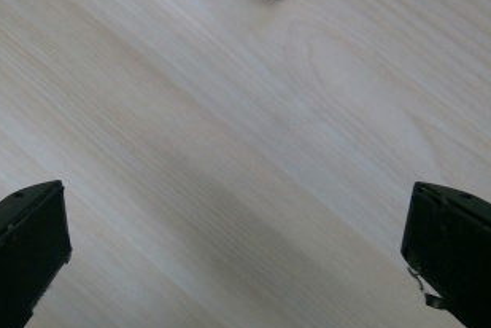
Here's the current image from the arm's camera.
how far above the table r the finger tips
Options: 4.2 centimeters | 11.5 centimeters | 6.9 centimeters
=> 6.9 centimeters
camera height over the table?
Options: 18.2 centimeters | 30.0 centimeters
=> 18.2 centimeters
